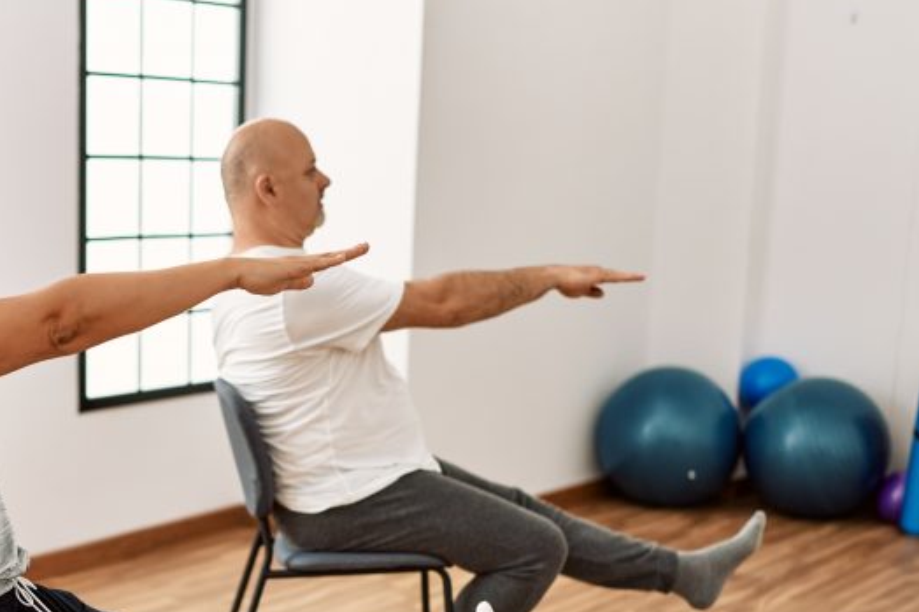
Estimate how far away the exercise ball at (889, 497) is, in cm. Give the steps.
Endpoints: (893, 471), (887, 522)
Physical span ≈ 17.2 cm
Span in the image = √((893 - 887)² + (522 - 471)²) = 51 px
Focal length ≈ 1700 px
Distance = focal length · physical span / span in the image = 1700 · 17.2 / 51 = 573.3 cm
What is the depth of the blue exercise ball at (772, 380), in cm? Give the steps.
Endpoints: (739, 406), (796, 367)
Physical span ≈ 24.4 cm
Span in the image = √((796 - 739)² + (406 - 367)²) = 69 px
Distance = focal length · physical span / span in the image = 1700 · 24.4 / 69 = 601.2 cm
